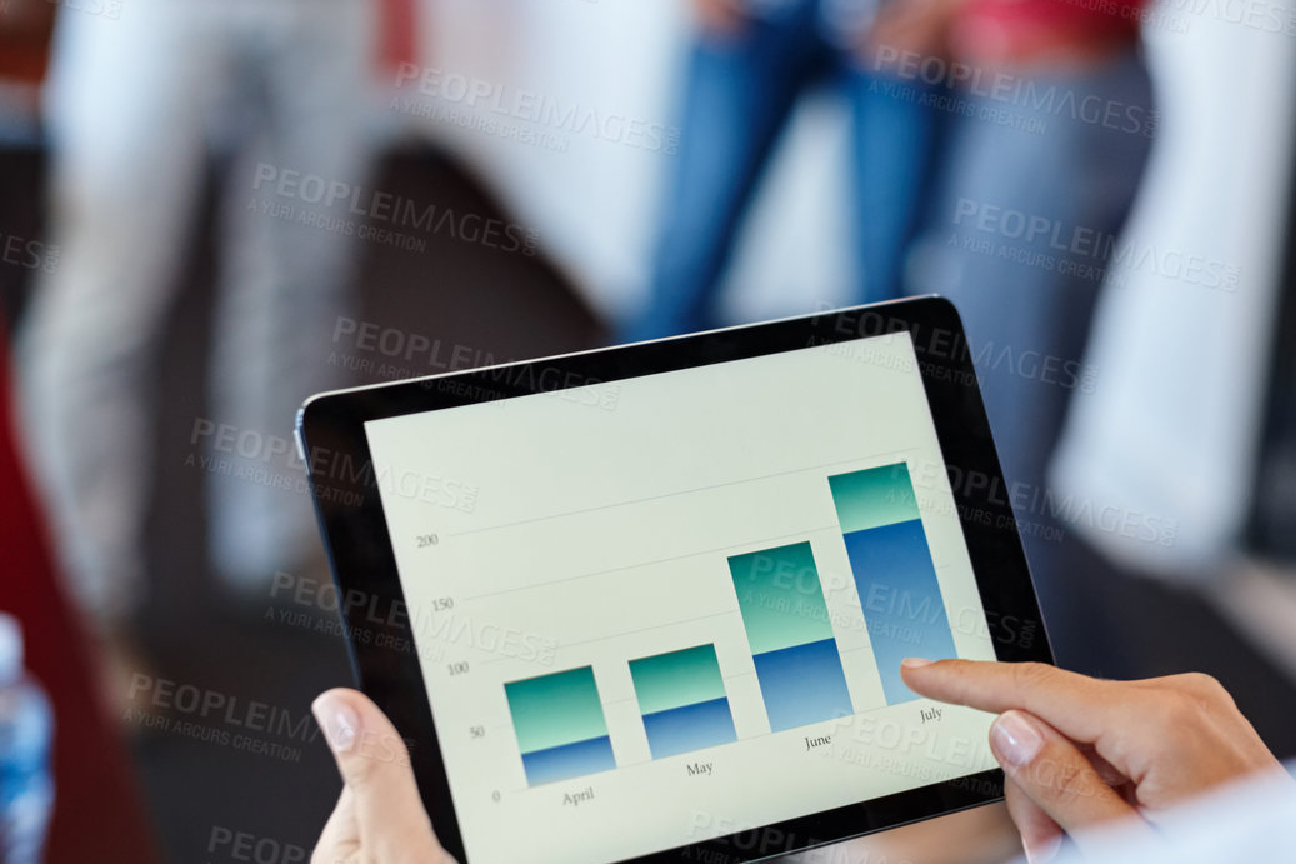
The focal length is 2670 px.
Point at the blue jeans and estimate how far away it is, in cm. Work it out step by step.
Location: (1036, 236)
Endpoints: (1022, 523), (1061, 73)
Apparent span = √((1061 − 1022)² + (523 − 73)²) = 452 px
Physical span ≈ 45.4 cm
Depth = focal length × physical span ÷ apparent span = 2670 × 45.4 ÷ 452 = 268.2 cm
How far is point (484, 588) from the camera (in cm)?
146.0
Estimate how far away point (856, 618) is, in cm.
149.0
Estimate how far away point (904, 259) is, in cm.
331.0
